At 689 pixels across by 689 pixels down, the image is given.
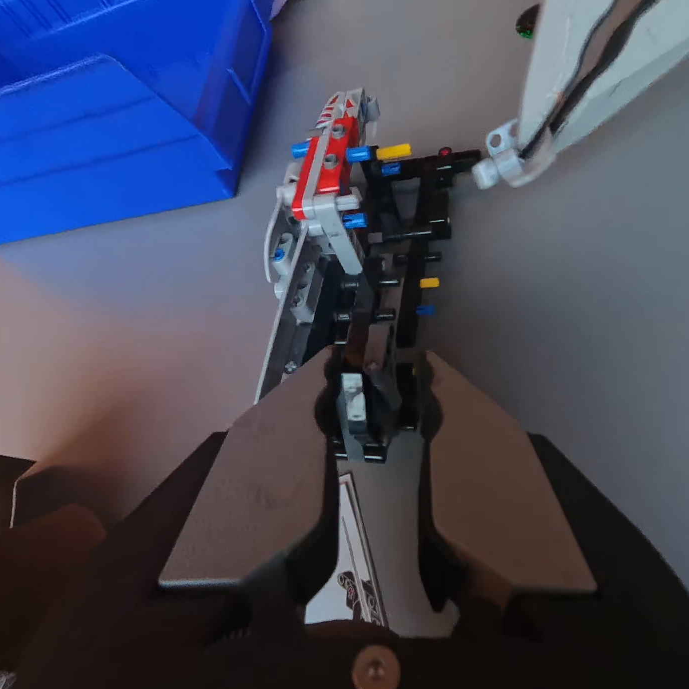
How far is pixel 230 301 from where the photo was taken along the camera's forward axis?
10.80 inches

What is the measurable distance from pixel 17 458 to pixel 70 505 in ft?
0.196

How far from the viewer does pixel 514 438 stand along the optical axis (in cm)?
8.7

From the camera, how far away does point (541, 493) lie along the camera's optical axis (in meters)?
0.072

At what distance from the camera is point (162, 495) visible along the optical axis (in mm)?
79

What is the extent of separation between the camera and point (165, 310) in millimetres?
292

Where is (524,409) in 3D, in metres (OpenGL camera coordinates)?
(0.085, -0.032, -0.177)

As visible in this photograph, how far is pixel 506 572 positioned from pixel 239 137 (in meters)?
0.310

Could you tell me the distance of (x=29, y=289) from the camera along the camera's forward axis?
358 mm

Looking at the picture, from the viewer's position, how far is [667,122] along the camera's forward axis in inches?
8.58

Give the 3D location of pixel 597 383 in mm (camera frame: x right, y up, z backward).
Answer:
(116, -19, -171)

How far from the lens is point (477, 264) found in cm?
22.1

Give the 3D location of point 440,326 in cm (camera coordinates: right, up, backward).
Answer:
(5.3, 0.7, -21.2)

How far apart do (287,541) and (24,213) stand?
395 millimetres

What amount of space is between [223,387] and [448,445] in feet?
0.604

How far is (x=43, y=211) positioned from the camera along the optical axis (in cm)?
34.9
